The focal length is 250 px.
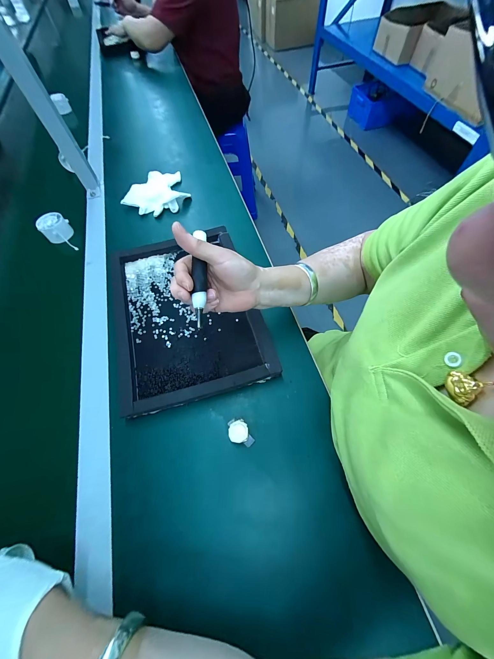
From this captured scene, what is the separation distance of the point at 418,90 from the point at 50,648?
2.603 m

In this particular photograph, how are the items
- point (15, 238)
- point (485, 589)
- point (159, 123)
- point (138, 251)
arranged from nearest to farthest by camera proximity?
point (485, 589) < point (138, 251) < point (159, 123) < point (15, 238)

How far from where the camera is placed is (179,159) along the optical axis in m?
0.631

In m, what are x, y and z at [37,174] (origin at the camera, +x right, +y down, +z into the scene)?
(-1.221, -0.906, 1.432)

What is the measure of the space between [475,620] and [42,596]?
310 millimetres

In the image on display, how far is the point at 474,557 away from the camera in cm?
13.1

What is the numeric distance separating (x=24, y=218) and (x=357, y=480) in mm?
2005

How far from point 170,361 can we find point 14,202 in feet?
5.724

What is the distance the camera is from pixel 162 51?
3.116ft

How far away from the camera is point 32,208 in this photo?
1460 millimetres

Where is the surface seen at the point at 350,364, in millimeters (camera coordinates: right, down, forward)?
(111, 37, 263)

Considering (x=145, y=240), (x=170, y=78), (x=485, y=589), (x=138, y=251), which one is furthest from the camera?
(x=170, y=78)

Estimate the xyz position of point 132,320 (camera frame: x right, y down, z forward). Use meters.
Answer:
(-0.184, -0.014, 0.396)

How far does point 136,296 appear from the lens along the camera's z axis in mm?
418

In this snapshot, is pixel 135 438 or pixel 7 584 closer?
pixel 7 584

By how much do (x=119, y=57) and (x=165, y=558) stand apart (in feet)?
5.465

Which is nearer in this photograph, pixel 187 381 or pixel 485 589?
pixel 485 589

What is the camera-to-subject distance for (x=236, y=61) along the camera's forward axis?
40.88 inches

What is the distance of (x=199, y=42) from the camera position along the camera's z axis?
3.119ft

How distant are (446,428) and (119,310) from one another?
0.437m

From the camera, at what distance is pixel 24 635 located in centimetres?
19.1

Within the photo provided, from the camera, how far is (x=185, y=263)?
284mm

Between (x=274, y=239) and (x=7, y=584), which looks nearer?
(x=7, y=584)
